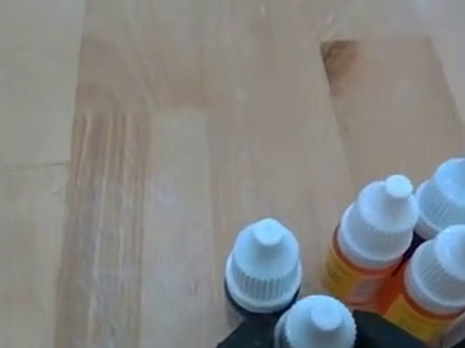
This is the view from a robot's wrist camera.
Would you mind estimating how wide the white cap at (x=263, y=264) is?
17 mm
